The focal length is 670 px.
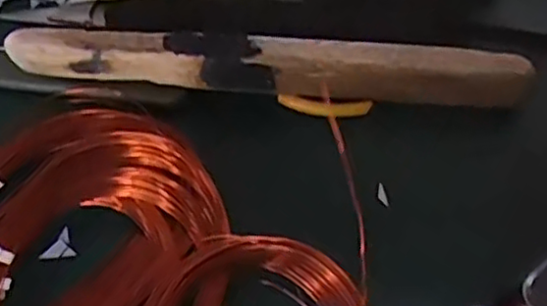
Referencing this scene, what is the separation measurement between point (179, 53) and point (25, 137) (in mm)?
91

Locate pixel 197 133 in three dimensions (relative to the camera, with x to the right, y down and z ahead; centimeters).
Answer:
(-5.2, -1.3, 45.9)

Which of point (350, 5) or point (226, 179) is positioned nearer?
point (350, 5)

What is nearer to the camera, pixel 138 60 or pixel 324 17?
pixel 138 60

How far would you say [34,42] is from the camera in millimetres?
355

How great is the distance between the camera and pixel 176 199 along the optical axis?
32.9 cm

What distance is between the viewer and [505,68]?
343mm

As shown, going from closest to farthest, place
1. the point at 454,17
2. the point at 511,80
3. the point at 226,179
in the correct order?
the point at 511,80 < the point at 454,17 < the point at 226,179

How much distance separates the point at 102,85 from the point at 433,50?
17.9 cm

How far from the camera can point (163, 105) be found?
0.372 meters

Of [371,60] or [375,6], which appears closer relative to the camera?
[371,60]

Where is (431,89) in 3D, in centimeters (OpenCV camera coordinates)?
(8.3, -3.3, 35.3)

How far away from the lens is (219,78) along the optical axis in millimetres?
361

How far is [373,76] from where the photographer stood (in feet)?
1.150

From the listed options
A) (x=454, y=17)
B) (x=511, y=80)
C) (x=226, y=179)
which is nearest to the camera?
(x=511, y=80)

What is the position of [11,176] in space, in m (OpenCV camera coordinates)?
(-0.136, 0.012, 0.346)

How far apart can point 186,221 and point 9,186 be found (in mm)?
97

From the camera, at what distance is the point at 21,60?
362 millimetres

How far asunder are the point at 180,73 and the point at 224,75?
0.93 inches

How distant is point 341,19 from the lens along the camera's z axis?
0.402 m

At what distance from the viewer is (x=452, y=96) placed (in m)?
0.356

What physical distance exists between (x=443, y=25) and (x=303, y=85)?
0.317 feet

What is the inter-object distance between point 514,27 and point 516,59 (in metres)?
0.047
